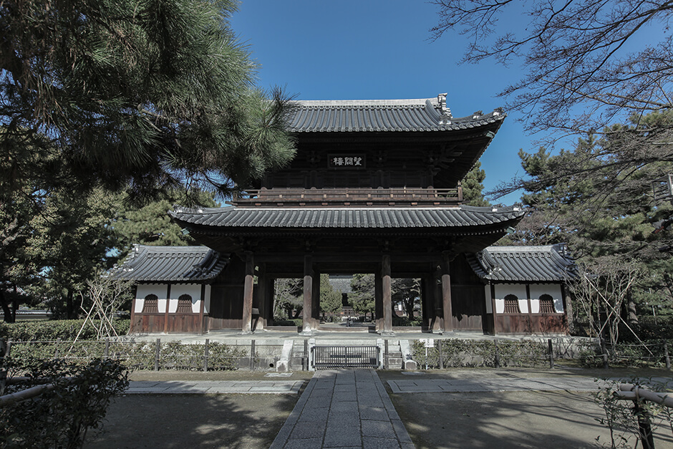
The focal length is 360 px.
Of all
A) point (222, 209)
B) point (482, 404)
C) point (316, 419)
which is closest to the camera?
point (316, 419)

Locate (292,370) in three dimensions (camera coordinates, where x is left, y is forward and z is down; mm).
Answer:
(1253, 10242, 4156)

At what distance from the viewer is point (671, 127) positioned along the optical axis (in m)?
6.71

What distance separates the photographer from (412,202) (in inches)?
523

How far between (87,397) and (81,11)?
136 inches

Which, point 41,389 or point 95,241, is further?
point 95,241

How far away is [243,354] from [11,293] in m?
26.2

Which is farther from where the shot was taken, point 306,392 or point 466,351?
point 466,351

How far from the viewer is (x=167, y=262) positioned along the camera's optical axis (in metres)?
16.0

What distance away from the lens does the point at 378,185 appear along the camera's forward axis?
13.9 metres

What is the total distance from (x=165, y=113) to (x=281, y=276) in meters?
11.4

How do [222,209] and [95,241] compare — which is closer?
[222,209]

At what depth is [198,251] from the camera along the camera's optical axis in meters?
16.7

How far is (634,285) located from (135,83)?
2162cm

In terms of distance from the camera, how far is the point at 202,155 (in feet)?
13.7

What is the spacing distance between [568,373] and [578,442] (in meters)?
5.97

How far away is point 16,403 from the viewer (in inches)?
120

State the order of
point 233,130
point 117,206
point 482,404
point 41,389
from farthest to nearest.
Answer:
point 117,206 > point 482,404 > point 233,130 > point 41,389

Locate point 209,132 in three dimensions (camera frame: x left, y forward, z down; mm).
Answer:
(1401, 3969, -1011)

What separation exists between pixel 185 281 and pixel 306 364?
675 centimetres

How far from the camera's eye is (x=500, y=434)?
496 centimetres

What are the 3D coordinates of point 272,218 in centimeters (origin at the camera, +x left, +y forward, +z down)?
(221, 1239, -20)

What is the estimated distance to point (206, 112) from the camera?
151 inches
